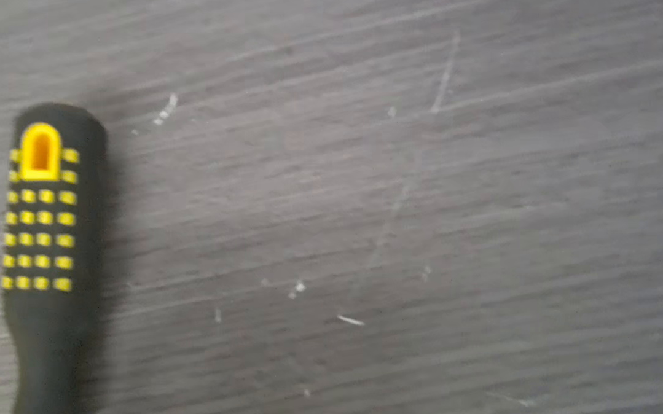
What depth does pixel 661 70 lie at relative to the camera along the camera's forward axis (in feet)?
0.514

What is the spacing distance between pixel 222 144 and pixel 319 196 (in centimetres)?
3.5

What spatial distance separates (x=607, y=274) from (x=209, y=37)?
13.7 centimetres

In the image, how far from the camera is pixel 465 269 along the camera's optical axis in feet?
0.433

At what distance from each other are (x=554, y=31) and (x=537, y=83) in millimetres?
18

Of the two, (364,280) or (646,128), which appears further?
(646,128)

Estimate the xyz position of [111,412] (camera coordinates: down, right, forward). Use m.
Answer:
(0.057, -0.064, 0.106)

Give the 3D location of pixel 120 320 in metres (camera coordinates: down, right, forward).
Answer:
(0.032, -0.064, 0.113)

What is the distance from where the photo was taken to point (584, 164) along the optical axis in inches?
5.73

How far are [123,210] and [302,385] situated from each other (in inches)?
2.97

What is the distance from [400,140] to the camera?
0.460 ft

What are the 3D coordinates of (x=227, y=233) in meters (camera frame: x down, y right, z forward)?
(0.008, -0.033, 0.125)

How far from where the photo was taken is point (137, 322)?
0.114 meters

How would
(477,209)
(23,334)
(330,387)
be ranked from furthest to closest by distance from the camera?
(477,209), (330,387), (23,334)

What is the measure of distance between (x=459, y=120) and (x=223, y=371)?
10.1 centimetres

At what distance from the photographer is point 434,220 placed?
0.135m

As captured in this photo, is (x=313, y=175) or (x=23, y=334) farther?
(x=313, y=175)

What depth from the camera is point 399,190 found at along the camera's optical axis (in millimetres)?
136

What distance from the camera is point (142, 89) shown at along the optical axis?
5.27 inches

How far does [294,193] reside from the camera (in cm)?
13.1

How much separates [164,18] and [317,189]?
7.8cm

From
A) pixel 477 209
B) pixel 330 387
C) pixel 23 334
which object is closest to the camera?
pixel 23 334
